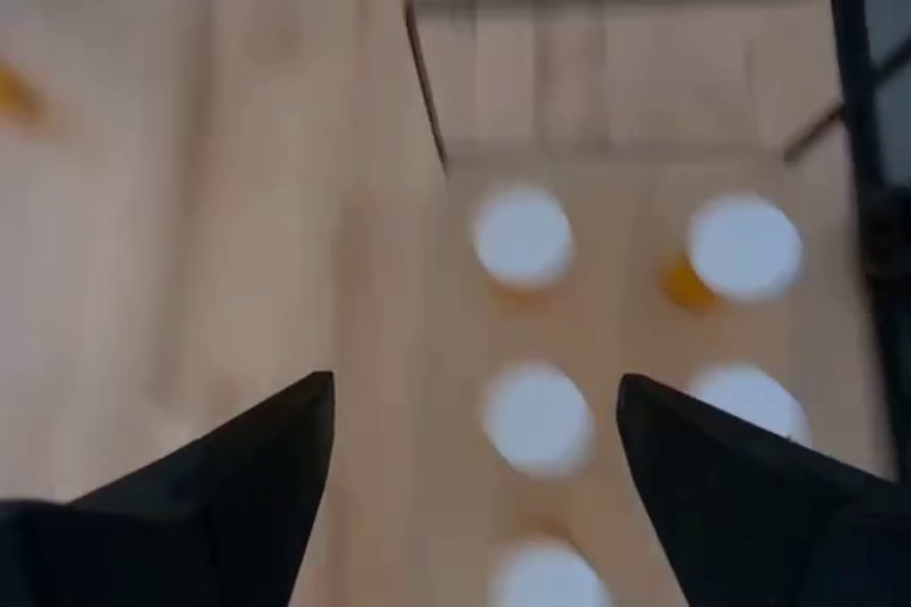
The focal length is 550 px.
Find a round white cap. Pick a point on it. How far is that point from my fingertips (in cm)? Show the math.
Where the fingertips would meet: at (488, 404), depth ≈ 11.0 cm
Round white cap: at (537, 413), depth ≈ 24.1 cm
Forward = object depth - fingertip depth = 24.1 - 11.0 = 13.1 cm
Right of the fingertips ≈ 3.4 cm
Down from the fingertips ≈ 2.8 cm
Distance = √(forward² + right² + down²) = √(13.1² + 3.4² + 2.8²) = 13.8 cm
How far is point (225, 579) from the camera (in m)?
0.061
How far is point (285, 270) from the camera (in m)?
0.392
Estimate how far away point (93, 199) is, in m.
0.425
